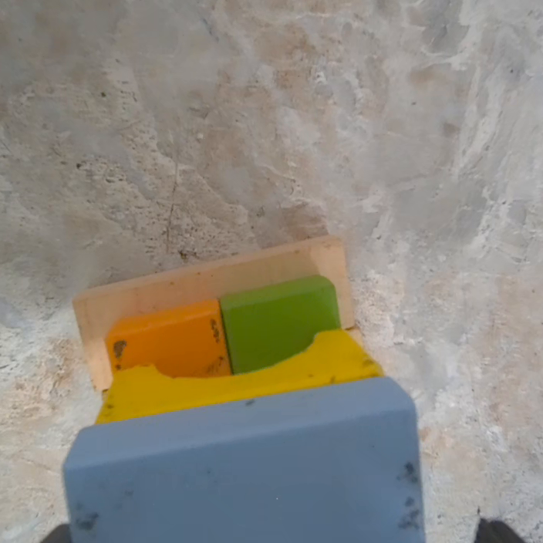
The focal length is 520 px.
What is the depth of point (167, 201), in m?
0.152
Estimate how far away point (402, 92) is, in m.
0.159
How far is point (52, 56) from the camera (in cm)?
14.2
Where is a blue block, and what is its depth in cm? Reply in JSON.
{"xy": [232, 500], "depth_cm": 8.8}
